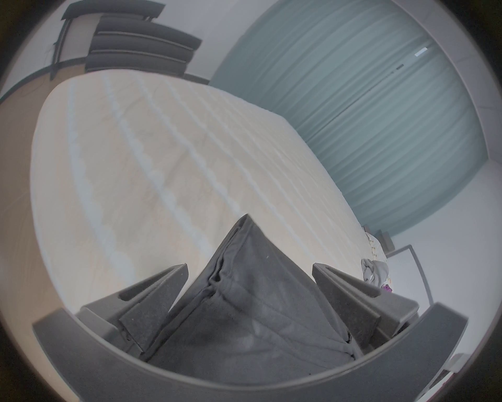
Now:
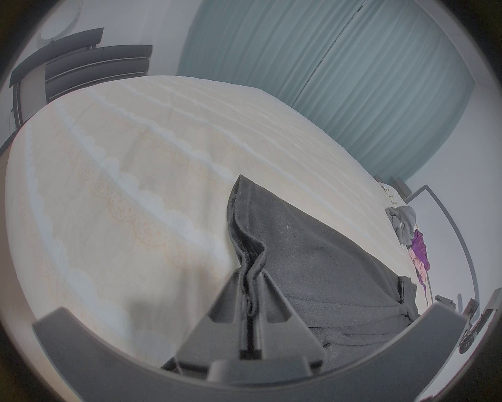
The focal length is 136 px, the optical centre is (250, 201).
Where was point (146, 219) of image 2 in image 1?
[179, 229]
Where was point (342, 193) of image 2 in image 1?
[320, 239]
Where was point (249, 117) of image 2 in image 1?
[265, 154]
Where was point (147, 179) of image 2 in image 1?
[182, 199]
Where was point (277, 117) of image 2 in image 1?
[288, 156]
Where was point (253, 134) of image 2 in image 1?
[263, 174]
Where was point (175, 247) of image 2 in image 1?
[194, 252]
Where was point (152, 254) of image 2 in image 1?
[179, 253]
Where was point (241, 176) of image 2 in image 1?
[247, 215]
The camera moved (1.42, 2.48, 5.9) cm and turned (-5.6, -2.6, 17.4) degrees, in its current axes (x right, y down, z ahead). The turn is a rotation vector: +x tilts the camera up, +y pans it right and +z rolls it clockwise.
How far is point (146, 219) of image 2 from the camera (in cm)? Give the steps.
In image 1: (179, 229)
Lens distortion: too large to triangulate
Estimated depth ~ 8.3 cm
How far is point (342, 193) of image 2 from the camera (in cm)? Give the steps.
In image 1: (320, 239)
Lens distortion: too large to triangulate
Estimated depth ~ 27.7 cm
